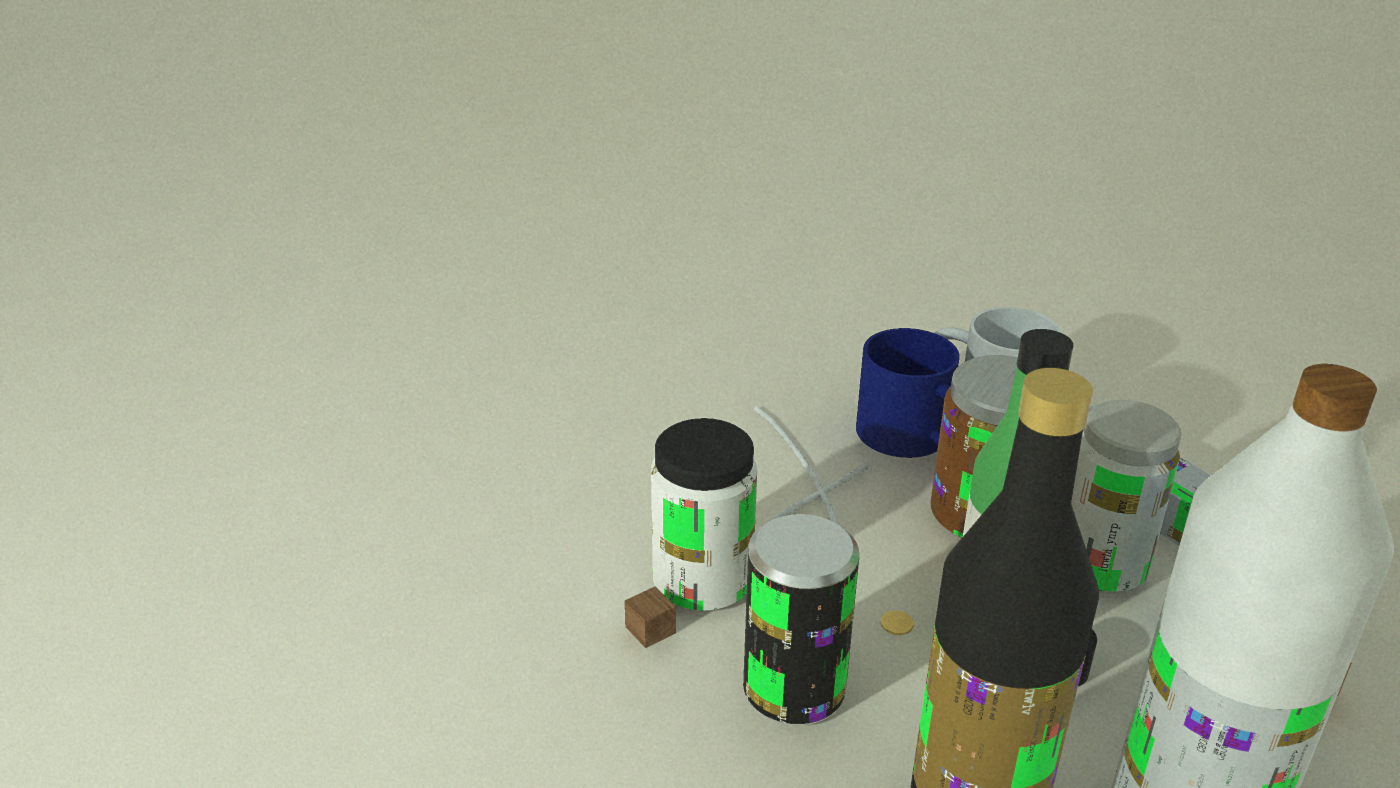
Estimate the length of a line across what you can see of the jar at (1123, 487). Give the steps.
Actual span: about 13.5 cm
Endpoints: (1106, 591), (1138, 401)
Span in pixels = sqrt((1138 - 1106)^2 + (591 - 401)^2) = 193 px
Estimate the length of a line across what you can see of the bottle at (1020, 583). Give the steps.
Actual span: about 7.4 cm
Endpoints: (943, 571), (1098, 595)
Span in pixels = sqrt((1098 - 943)^2 + (595 - 571)^2) = 157 px
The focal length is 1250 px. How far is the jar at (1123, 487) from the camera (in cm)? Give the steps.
Depth = focal length * actual span / span in pixels = 1250 * 13.5 / 193 = 87.4 cm
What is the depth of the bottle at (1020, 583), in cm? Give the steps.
Depth = focal length * actual span / span in pixels = 1250 * 7.4 / 157 = 58.9 cm
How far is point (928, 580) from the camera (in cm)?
89.7
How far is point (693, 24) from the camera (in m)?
2.009
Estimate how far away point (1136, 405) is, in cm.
85.9
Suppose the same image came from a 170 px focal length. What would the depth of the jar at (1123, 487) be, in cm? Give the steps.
Depth = focal length * actual span / span in pixels = 170 * 13.5 / 193 = 11.9 cm
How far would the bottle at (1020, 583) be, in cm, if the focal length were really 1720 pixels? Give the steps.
Depth = focal length * actual span / span in pixels = 1720 * 7.4 / 157 = 81.1 cm
